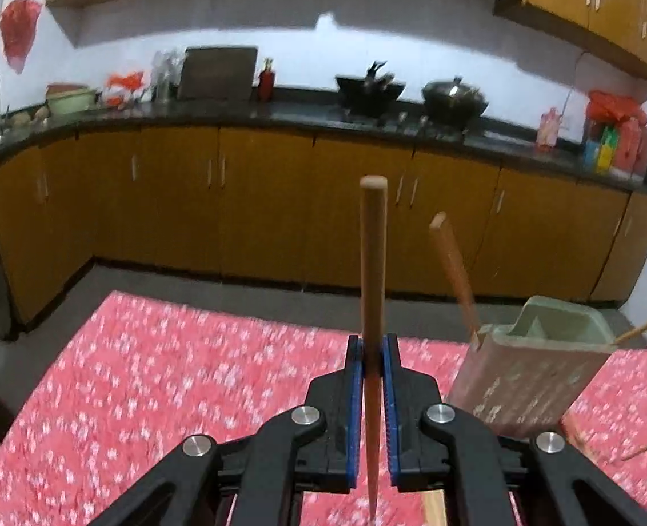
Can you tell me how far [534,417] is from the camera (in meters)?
0.292

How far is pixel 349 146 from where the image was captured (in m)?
1.280

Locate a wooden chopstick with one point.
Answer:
(374, 258)

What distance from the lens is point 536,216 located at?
1.362m

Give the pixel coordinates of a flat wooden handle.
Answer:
(454,275)

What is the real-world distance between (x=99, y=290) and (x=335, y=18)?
70.16 inches

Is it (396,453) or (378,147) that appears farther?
(378,147)

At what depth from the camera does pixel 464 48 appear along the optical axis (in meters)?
1.512

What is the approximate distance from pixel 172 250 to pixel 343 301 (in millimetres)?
835

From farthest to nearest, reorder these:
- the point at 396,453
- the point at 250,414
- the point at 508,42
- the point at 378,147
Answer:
the point at 508,42, the point at 378,147, the point at 250,414, the point at 396,453

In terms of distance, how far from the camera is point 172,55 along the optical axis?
1.529 metres

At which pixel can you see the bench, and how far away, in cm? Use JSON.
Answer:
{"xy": [144, 389], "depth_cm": 33.5}

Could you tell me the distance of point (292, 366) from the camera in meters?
0.396

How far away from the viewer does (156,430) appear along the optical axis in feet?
0.966

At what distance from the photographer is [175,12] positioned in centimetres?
149.1

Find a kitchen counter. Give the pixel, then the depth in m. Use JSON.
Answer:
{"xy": [282, 114], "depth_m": 1.356}

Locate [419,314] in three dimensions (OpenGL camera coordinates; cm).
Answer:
(43.0, -23.6, -154.6)

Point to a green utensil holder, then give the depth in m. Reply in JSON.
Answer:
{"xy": [539, 366], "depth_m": 0.252}

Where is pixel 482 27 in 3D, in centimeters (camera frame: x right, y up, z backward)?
(80.8, 127.8, -144.1)

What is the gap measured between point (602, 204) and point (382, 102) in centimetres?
117.2

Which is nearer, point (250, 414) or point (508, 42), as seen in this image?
point (250, 414)

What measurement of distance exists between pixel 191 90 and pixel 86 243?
0.971 meters
